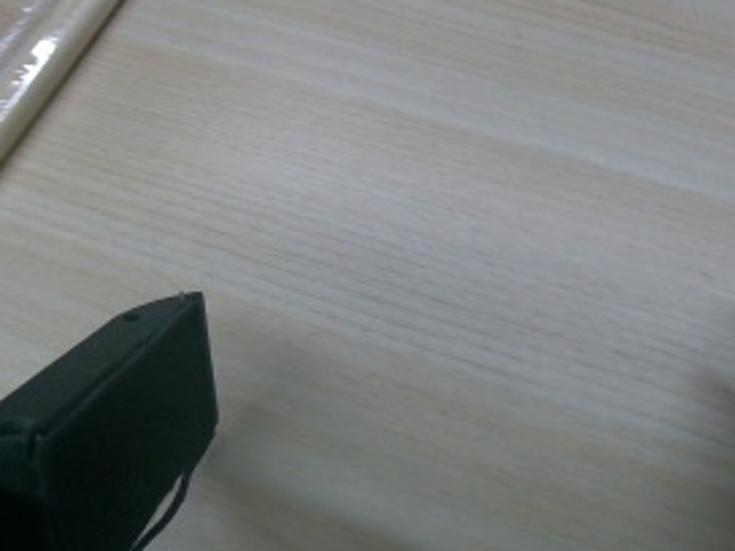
more distant of the spot at pixel (x=525, y=266) / the spot at pixel (x=641, y=525):
The spot at pixel (x=525, y=266)
larger camera distance the spot at pixel (x=236, y=536) or the spot at pixel (x=471, y=71):
The spot at pixel (x=471, y=71)
camera depth of the spot at pixel (x=363, y=93):
0.133 meters
measured depth of the spot at pixel (x=603, y=31):
0.133 meters
distance camera to the spot at pixel (x=703, y=68):
0.124 meters
Distance (the spot at pixel (x=363, y=93), the spot at pixel (x=525, y=266)):
0.055 meters
